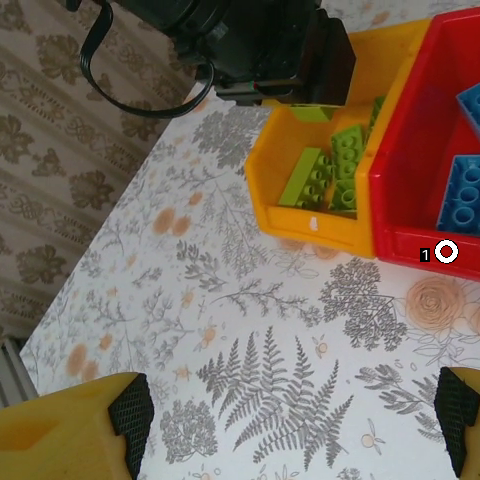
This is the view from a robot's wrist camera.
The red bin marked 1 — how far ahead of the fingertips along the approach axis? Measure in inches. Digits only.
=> 5.9
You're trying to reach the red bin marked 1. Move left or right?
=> right
